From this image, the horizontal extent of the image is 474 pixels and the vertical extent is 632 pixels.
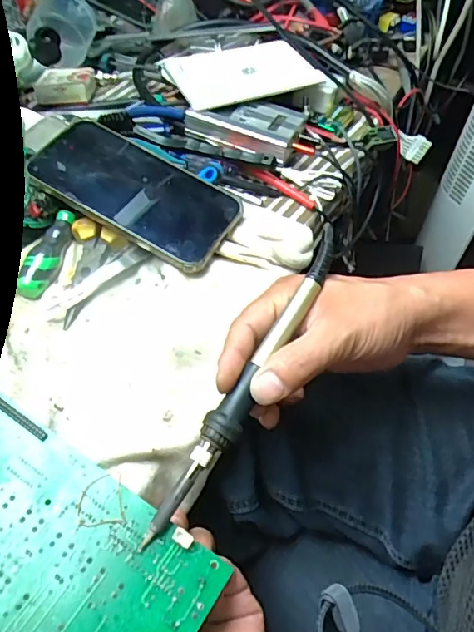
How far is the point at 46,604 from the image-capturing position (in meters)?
0.249

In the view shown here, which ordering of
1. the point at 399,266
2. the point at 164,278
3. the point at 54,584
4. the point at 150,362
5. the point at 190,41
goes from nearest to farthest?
1. the point at 54,584
2. the point at 150,362
3. the point at 164,278
4. the point at 190,41
5. the point at 399,266

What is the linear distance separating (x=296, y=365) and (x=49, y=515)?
159mm

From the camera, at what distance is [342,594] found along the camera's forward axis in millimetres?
298

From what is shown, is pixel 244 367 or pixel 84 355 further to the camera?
pixel 84 355

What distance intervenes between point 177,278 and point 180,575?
19.7cm

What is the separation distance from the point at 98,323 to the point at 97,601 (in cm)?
17.5

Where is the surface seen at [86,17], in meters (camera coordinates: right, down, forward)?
(-0.157, -0.309, 0.518)

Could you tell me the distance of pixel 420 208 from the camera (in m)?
1.070

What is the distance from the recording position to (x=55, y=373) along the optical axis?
0.328m

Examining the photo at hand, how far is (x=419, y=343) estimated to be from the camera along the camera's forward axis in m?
0.330

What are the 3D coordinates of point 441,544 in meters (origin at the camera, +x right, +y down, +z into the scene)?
(0.144, 0.160, 0.351)

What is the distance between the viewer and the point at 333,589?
30.1 cm

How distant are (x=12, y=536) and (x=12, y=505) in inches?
0.65

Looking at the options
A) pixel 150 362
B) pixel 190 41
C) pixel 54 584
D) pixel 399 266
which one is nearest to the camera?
pixel 54 584

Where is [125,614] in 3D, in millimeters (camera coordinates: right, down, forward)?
(-57, 151, 252)

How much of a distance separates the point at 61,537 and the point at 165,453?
7.1 cm

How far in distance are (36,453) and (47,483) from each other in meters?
0.020

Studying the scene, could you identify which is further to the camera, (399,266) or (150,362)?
(399,266)

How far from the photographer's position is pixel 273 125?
46.1cm

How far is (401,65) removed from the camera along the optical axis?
1.909ft

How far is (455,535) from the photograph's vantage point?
1.149 feet

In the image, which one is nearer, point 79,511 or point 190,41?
point 79,511
